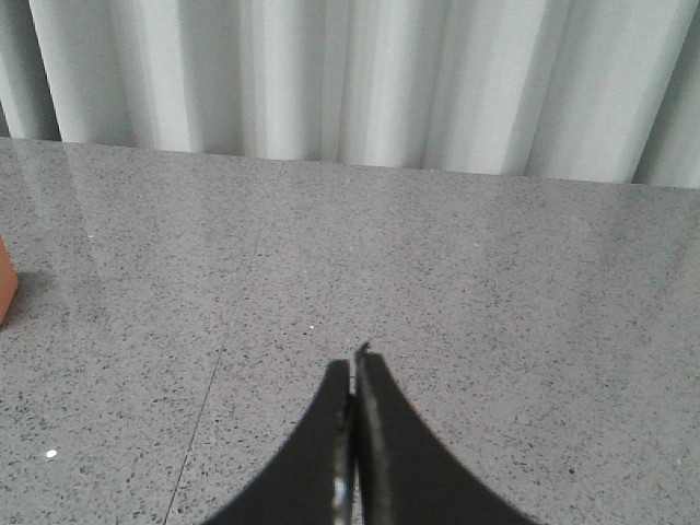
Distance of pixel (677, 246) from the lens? 56.5 cm.
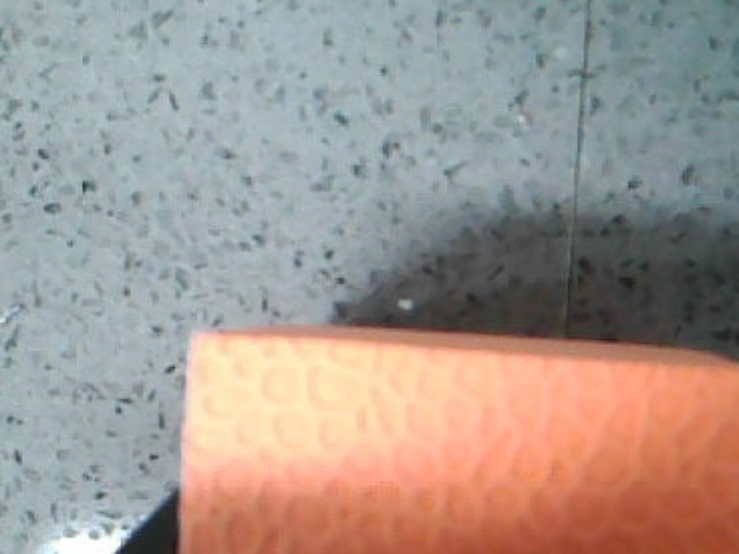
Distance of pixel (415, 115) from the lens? 16.3 cm.
